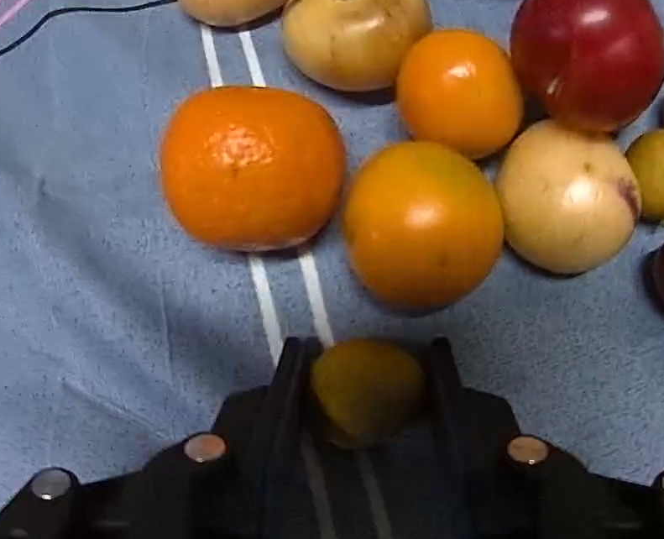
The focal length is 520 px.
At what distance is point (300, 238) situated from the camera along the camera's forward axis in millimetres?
122

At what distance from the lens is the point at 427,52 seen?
119 mm

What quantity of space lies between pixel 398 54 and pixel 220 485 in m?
0.11

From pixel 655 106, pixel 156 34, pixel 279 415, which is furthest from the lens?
pixel 156 34

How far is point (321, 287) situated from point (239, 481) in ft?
0.21

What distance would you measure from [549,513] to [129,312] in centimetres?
11.2

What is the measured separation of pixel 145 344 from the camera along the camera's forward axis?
130 millimetres

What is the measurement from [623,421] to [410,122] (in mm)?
97

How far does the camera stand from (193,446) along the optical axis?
0.272ft

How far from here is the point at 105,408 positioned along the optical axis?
0.409 ft

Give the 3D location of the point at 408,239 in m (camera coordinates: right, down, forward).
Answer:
(0.016, -0.006, 0.108)

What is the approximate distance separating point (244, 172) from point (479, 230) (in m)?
0.05

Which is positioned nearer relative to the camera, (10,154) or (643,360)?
(643,360)

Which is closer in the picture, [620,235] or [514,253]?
[620,235]

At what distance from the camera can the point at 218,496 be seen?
0.08 metres

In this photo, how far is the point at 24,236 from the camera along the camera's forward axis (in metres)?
0.14

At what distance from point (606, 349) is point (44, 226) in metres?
0.17

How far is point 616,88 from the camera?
97 millimetres

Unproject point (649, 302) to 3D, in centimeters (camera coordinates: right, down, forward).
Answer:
(8.8, 1.1, 12.5)

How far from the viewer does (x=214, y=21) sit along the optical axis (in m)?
0.16

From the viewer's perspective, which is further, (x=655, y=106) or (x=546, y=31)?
(x=655, y=106)

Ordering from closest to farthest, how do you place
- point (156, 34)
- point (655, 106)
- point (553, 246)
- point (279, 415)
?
point (279, 415) → point (553, 246) → point (655, 106) → point (156, 34)

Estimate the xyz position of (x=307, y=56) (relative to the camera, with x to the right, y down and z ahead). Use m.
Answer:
(-0.007, -0.060, 0.137)
